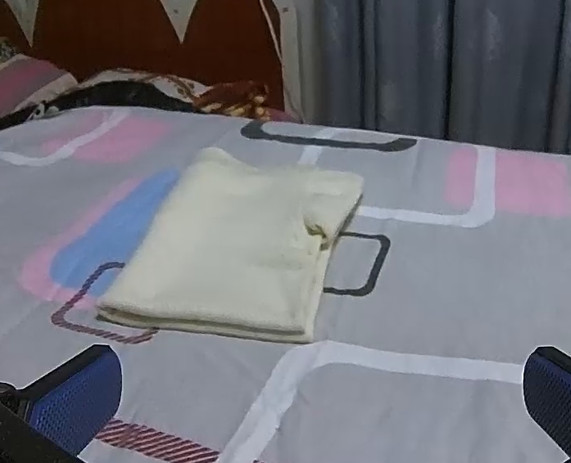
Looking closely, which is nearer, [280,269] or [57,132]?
[280,269]

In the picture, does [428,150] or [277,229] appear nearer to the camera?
[277,229]

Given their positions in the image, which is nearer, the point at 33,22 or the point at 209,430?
the point at 209,430

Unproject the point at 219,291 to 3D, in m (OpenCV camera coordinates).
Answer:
(-0.052, 0.047, 0.474)

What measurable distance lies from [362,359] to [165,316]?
0.153m

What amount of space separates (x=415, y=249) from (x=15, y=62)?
1.662 m

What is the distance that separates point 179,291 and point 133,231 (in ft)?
0.526

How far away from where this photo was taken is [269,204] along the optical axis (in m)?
0.568

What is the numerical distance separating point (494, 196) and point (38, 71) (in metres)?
1.595

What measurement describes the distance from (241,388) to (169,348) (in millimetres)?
69

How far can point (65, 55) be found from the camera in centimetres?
200.9

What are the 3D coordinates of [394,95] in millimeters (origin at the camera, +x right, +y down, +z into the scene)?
(294, -370, 1610)

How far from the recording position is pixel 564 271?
52.4 centimetres

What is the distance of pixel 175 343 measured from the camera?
17.43 inches

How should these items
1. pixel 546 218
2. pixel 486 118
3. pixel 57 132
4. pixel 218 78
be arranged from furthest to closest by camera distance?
pixel 218 78
pixel 486 118
pixel 57 132
pixel 546 218

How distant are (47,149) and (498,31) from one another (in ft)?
3.895

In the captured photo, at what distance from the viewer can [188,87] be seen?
1723 millimetres

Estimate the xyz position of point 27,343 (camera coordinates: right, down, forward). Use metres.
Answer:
(-0.209, 0.091, 0.457)

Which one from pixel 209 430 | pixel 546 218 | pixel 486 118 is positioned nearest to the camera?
pixel 209 430

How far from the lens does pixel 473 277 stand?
526mm

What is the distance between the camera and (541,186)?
26.23 inches

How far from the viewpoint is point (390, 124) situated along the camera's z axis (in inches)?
65.03

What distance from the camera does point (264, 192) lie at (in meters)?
0.584
